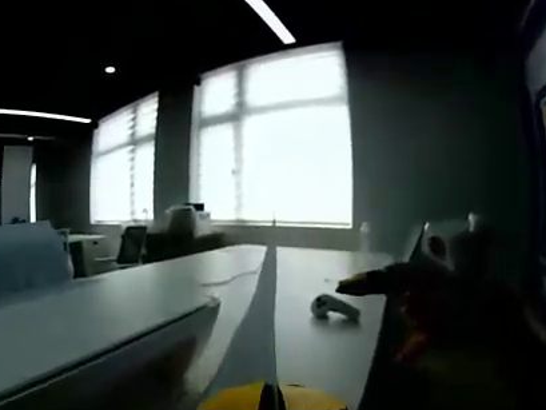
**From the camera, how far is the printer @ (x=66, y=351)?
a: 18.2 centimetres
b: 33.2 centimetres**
a

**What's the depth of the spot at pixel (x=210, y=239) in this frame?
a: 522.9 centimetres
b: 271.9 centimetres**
b

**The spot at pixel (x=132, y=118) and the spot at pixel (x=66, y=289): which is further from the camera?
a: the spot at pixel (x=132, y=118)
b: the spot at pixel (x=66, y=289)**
a

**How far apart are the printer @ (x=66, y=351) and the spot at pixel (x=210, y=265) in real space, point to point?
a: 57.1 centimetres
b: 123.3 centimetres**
b

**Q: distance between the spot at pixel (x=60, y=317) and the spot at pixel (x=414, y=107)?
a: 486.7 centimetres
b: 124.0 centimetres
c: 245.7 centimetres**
c

